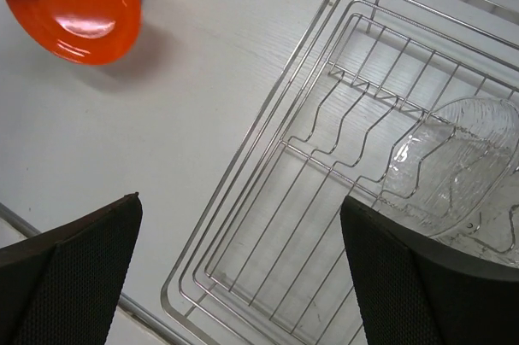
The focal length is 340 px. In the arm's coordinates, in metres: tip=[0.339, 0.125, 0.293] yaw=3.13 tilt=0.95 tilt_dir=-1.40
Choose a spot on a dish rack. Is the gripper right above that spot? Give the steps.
Dish rack: at (397, 43)
Going straight down, the gripper lands at: (303, 187)
Offset right in the picture ≈ 0.112 m
Offset up in the picture ≈ 0.173 m
Picture right, in the arm's axes = (cos(yaw), sin(yaw)) = (cos(3.13), sin(3.13)) = (-1.000, 0.012)
Picture up, in the arm's axes = (-sin(yaw), cos(yaw)) = (-0.012, -1.000)
Move = offset right · picture right + offset up · picture up = 0.112 · (-1.000, 0.012) + 0.173 · (-0.012, -1.000) = (-0.114, -0.172) m
Target = tip + move = (0.339, 0.125) + (-0.114, -0.172) = (0.225, -0.047) m
Length of the move = √((-0.114)² + (-0.172)²) = 0.206 m
Lined up (within 0.02 m)? 0.206 ≥ 0.02, so no
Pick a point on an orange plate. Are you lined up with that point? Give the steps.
Orange plate: at (84, 13)
Going straight down, the gripper lands at: (303, 187)
Offset right in the picture ≈ -0.252 m
Offset up in the picture ≈ 0.209 m
Picture right, in the arm's axes = (cos(yaw), sin(yaw)) = (cos(3.13), sin(3.13)) = (-1.000, 0.012)
Picture up, in the arm's axes = (-sin(yaw), cos(yaw)) = (-0.012, -1.000)
Move = offset right · picture right + offset up · picture up = -0.252 · (-1.000, 0.012) + 0.209 · (-0.012, -1.000) = (0.249, -0.212) m
Target = tip + move = (0.339, 0.125) + (0.249, -0.212) = (0.588, -0.087) m
Length of the move = √(0.249² + (-0.212)²) = 0.327 m
Lined up (within 0.02 m)? 0.327 ≥ 0.02, so no
